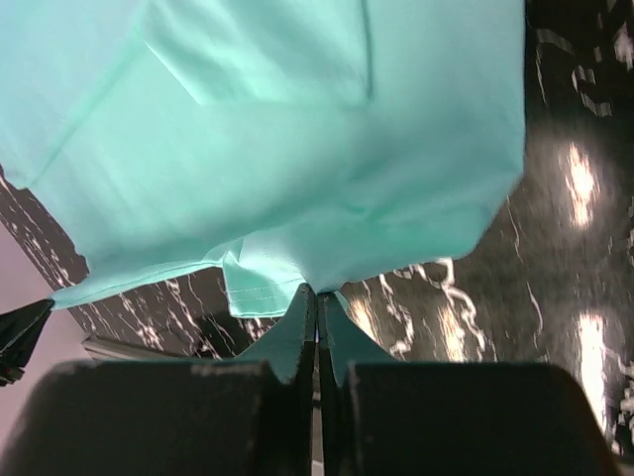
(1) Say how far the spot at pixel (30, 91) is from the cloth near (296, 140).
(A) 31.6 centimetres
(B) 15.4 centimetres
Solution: A
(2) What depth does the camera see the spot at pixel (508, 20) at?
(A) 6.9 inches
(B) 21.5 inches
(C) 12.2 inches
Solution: A
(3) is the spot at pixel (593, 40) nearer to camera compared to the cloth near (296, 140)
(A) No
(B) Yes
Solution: B
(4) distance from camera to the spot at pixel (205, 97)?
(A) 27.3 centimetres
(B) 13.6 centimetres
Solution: A
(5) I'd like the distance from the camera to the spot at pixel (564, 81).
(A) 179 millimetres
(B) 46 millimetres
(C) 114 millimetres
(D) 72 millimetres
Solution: A
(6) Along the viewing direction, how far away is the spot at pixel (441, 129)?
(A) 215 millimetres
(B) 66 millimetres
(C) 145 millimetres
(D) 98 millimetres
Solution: A
